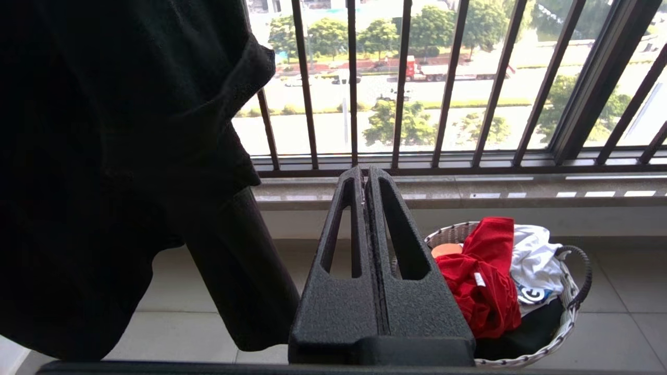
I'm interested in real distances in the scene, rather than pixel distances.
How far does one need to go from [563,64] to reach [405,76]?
1.393 ft

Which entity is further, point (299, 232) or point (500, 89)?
point (299, 232)

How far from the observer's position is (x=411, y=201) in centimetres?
105.2

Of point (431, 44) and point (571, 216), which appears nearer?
point (431, 44)

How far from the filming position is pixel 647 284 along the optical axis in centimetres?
107.7

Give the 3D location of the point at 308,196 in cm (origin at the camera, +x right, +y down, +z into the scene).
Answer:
(-8.2, 1.9, 109.0)

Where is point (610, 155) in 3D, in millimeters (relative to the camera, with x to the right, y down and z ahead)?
(860, -106, 1044)

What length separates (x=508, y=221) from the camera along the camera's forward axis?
32.59 inches

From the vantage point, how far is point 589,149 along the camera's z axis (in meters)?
1.072

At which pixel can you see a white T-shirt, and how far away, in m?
[536, 255], 0.781 m

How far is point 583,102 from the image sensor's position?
0.938 m

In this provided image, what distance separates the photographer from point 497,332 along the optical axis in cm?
66.6

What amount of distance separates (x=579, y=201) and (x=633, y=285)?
0.357 metres

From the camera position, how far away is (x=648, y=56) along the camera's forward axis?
86.2cm

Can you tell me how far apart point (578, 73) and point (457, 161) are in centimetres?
39.0

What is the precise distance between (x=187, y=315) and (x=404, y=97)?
975 millimetres

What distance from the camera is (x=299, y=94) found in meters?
0.964
